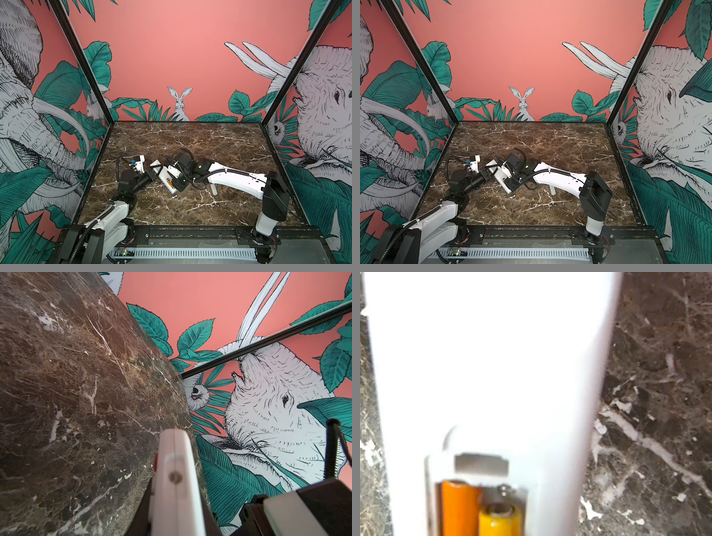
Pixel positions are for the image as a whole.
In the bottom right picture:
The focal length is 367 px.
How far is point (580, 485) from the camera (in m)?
0.085
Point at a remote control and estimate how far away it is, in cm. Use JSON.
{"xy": [498, 321], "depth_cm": 6.8}
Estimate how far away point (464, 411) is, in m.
0.076
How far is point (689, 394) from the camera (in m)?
0.196
